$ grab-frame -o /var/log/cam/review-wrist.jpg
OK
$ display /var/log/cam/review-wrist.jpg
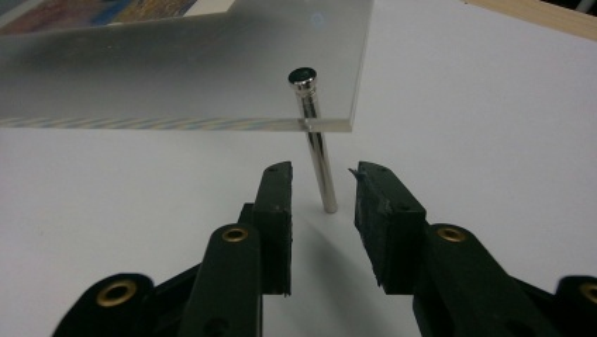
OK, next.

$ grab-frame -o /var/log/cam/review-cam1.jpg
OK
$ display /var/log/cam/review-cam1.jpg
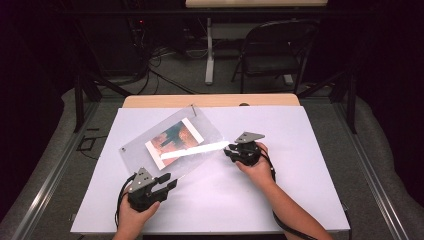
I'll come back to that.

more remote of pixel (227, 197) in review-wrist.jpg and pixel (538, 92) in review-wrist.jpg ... pixel (538, 92) in review-wrist.jpg
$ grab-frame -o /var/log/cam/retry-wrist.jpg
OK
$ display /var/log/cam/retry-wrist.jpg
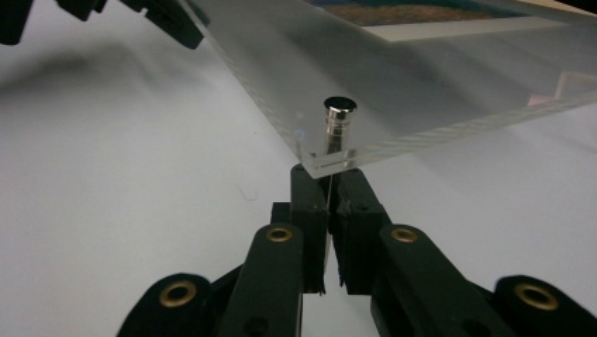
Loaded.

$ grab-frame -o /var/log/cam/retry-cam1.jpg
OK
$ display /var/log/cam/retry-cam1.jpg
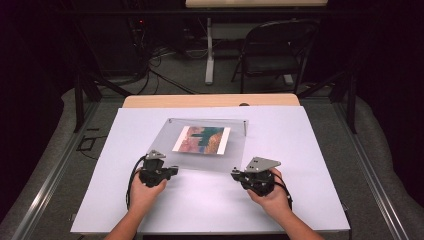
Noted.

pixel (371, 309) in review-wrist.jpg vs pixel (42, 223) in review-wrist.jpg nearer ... pixel (371, 309) in review-wrist.jpg
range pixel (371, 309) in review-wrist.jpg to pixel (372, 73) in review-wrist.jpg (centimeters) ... 14.2
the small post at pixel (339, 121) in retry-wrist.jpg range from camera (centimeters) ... 8.0
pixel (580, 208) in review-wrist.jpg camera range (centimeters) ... 13.1
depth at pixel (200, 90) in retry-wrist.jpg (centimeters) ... 23.9
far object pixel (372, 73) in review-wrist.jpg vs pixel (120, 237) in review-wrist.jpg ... pixel (372, 73) in review-wrist.jpg
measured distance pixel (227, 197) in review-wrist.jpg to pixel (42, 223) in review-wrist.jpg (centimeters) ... 8.1
